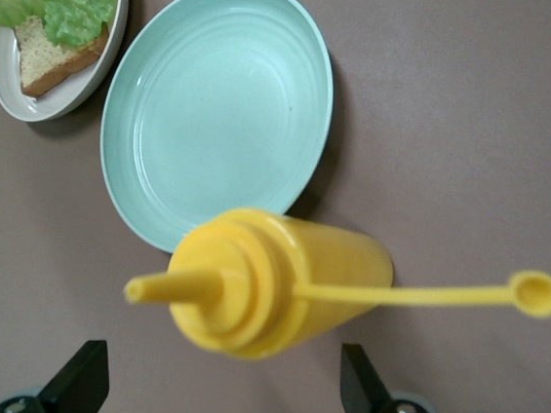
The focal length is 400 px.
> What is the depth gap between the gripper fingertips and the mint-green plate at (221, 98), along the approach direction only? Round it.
About 15 cm.
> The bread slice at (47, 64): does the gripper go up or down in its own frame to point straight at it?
Up.
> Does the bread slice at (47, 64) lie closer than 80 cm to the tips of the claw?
Yes.
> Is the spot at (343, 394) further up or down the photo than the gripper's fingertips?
Down.
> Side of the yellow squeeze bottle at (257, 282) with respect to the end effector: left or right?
Right.
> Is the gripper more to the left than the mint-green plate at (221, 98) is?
No.
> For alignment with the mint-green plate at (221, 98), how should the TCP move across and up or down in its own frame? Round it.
Left 1 cm, then up 13 cm.
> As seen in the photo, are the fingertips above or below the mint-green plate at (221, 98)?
Below.
